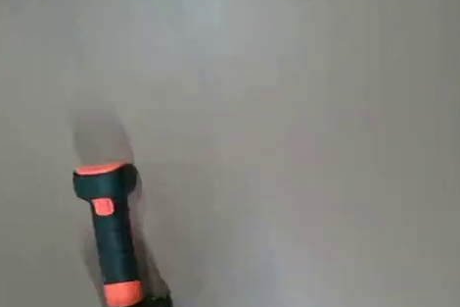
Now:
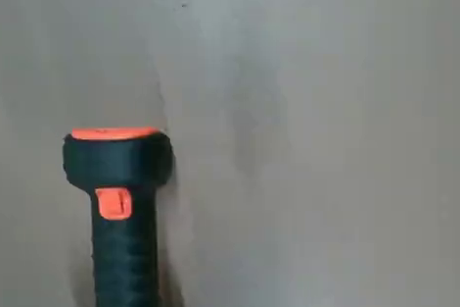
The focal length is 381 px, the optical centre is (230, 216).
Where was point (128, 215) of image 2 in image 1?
[112, 212]
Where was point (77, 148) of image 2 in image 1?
[81, 179]
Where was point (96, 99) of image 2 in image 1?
[87, 142]
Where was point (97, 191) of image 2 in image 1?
[93, 201]
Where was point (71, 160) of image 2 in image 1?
[78, 185]
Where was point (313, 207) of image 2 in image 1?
[229, 195]
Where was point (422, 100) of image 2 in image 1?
[288, 123]
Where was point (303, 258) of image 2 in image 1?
[227, 227]
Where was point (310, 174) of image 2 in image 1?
[224, 175]
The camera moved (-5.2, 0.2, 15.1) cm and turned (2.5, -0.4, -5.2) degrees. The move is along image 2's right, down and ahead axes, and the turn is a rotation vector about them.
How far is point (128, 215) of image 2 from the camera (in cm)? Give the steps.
In image 1: (112, 212)
Lens distortion: small
Corrected for the turn = (112, 212) rotated by (-2.5, 0.4, 5.2) degrees = (115, 218)
Shift in x = 115 - 128 = -13 px
Pixels from centre = 115 - 230 = -115 px
Depth = (focal length * move right - pixels from centre * move ahead) / shift = (381 * (-5.2) - (-115) * 15.1) / (-13) = (-1981.2 - (-1736.5)) / (-13) = -244.7 / (-13) = 18.8 cm
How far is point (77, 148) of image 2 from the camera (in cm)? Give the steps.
In image 1: (81, 179)
Lens distortion: small
Corrected for the turn = (81, 179) rotated by (-2.5, 0.4, 5.2) degrees = (88, 183)
Shift in y = 183 - 148 = 35 px
Pixels from centre = 183 - 216 = -33 px
Depth = (focal length * move down - pixels from centre * move ahead) / shift = (381 * 0.2 - (-33) * 15.1) / 35 = (76.2 - (-498.3)) / 35 = 574.5 / 35 = 16.4 cm
